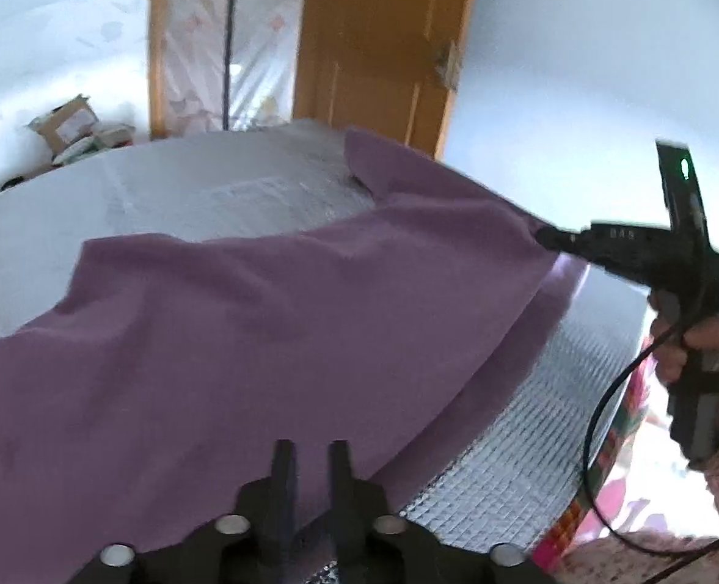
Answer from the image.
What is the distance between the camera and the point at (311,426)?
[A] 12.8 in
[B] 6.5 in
[B] 6.5 in
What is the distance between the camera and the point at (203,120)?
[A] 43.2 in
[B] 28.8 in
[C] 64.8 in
[C] 64.8 in
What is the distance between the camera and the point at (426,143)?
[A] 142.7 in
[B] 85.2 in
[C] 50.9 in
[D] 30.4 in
[C] 50.9 in
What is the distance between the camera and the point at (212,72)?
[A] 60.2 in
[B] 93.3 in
[A] 60.2 in
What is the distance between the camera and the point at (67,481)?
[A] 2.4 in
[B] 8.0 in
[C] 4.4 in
[C] 4.4 in
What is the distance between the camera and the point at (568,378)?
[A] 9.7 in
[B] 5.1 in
[A] 9.7 in
